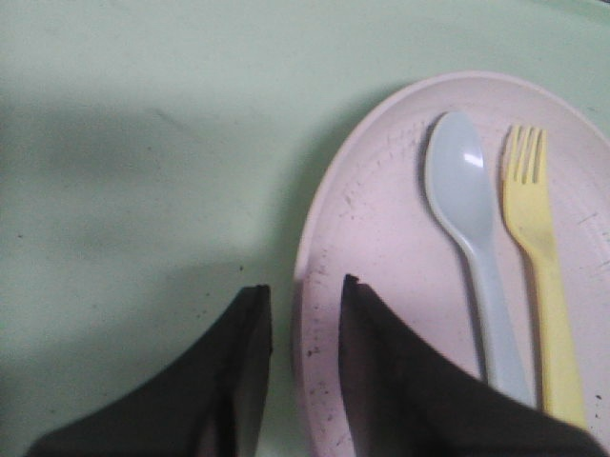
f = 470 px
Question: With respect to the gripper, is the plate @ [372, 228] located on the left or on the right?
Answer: Looks like right.

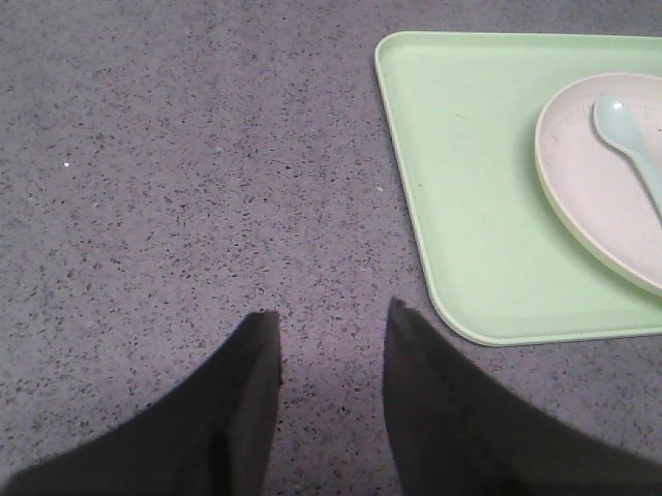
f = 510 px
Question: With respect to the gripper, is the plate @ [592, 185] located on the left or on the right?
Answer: Looks like right.

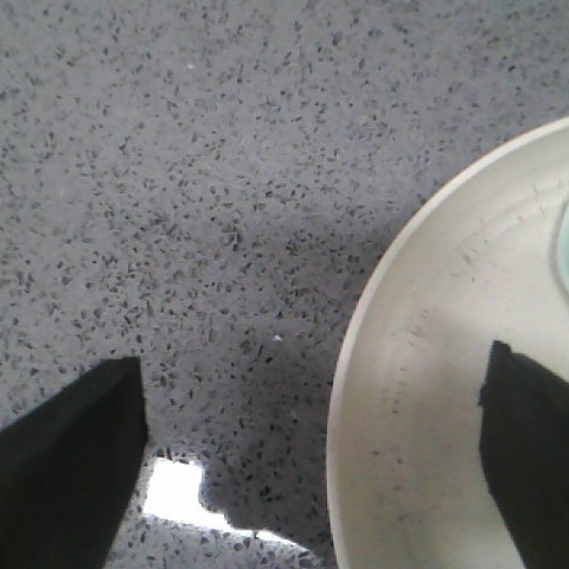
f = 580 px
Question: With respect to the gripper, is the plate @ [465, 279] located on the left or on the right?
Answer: Looks like right.

